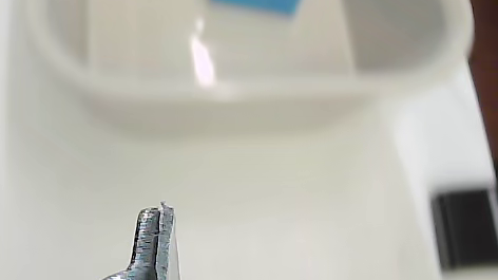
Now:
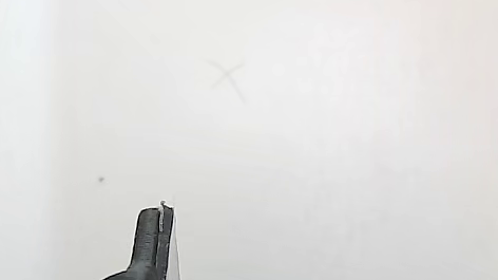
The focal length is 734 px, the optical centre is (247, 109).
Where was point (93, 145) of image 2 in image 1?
out of view
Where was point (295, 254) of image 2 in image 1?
out of view
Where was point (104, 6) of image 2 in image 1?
out of view
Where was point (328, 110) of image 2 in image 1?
out of view
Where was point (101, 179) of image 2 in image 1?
out of view
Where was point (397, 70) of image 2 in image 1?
out of view
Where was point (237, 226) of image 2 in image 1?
out of view
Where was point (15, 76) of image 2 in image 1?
out of view
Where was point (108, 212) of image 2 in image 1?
out of view
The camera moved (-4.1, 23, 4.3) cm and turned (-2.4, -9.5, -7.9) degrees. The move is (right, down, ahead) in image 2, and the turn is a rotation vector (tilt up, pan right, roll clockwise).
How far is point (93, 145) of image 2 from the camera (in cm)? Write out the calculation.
Match in image 1: out of view, so can't triangulate
Depth ≈ 22.3 cm
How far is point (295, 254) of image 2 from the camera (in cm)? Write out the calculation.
Match in image 1: out of view, so can't triangulate
Depth ≈ 21.4 cm
